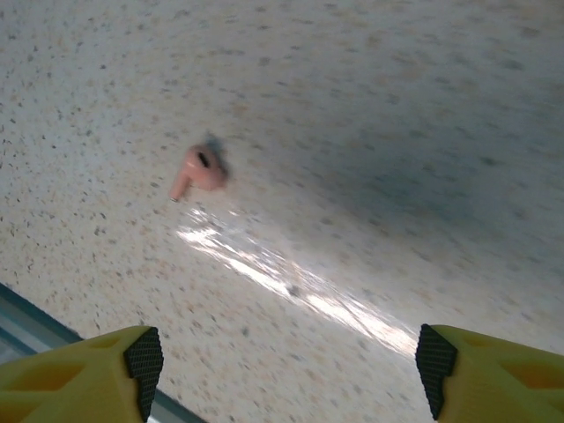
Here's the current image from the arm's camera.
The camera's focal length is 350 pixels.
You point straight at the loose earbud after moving 4 cm to the left and 2 cm up.
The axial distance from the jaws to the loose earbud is 8 cm.
